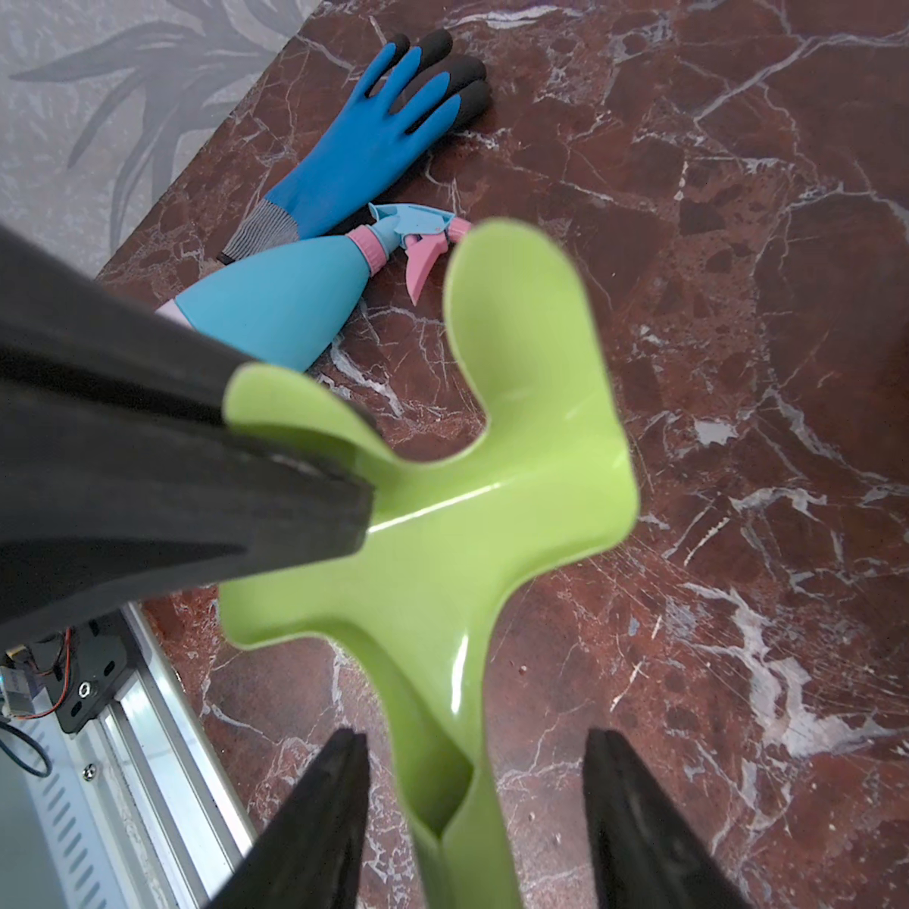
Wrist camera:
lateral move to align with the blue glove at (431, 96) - left: 0.035 m
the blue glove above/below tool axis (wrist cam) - up: 0.143 m
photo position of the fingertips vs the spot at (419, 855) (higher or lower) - higher
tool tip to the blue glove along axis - 0.396 m
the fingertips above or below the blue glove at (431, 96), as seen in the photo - below
